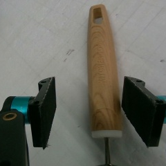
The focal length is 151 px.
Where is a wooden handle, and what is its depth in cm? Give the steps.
Location: (101, 72)
Opposite edges: (87, 72), (116, 70)
Size in pixels = √((116 - 87)² + (72 - 70)²) = 29 px
True size ≈ 2.2 cm
Distance = focal length × true size / size in pixels = 151 × 2.2 / 29 = 11.5 cm
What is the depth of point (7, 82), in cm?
17.8
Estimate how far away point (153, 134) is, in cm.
6.9
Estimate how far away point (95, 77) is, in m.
0.114
